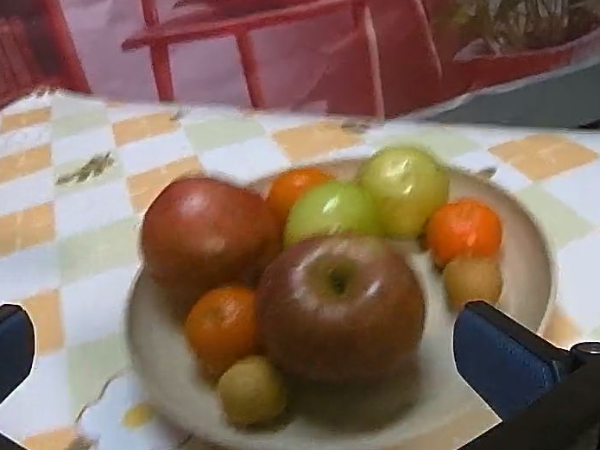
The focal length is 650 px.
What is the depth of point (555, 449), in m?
0.06
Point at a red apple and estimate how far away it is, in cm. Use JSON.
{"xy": [343, 310], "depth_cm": 22.3}
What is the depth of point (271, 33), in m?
0.92
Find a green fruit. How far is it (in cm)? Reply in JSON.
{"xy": [338, 205], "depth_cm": 29.3}
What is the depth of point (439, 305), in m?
0.28
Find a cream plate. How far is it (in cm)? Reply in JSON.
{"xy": [328, 423], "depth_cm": 23.5}
